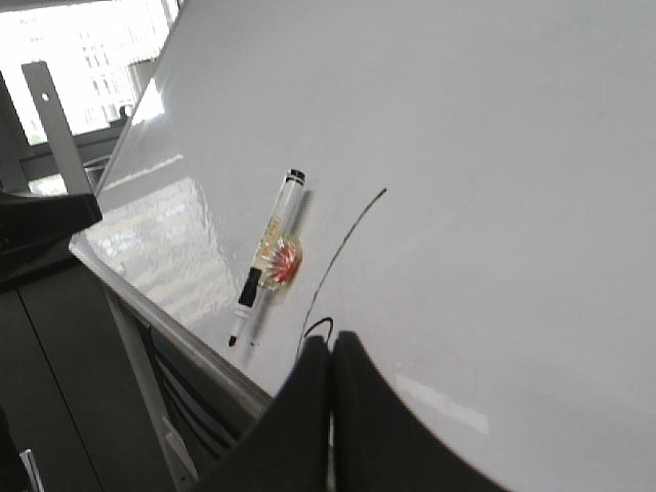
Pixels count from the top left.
[request] Between the stand post at <62, 132> and the point at <627, 422>, what's closest to the camera?
[reply] Between the point at <627, 422> and the stand post at <62, 132>, the nearer to the camera turns out to be the point at <627, 422>.
[request] Given the point at <390, 211> and the point at <593, 330>, return the one farther from the camera.
[reply] Looking at the point at <390, 211> and the point at <593, 330>, the one further back is the point at <390, 211>.
[request] Report the point-to-point distance between the point at <390, 211> and the stand post at <62, 132>.
[reply] The stand post at <62, 132> lies at a distance from the point at <390, 211> of about 61.2 cm.
[request] Find the depth of the point at <507, 334>.
[reply] The point at <507, 334> has a depth from the camera of 24.7 cm.
[request] depth from camera for the point at <293, 313>
[reply] Relative to the camera, the point at <293, 313> sits at a depth of 37.4 cm.
[request] which one is more distant the point at <629, 249> or the point at <316, 424>
[reply] Looking at the point at <629, 249> and the point at <316, 424>, the one further back is the point at <629, 249>.
[request] If you measured straight from the point at <627, 422> to the point at <629, 249> with a ruler, what would you get?
[reply] Taking depth into account, the point at <627, 422> and the point at <629, 249> are 7.2 cm apart.
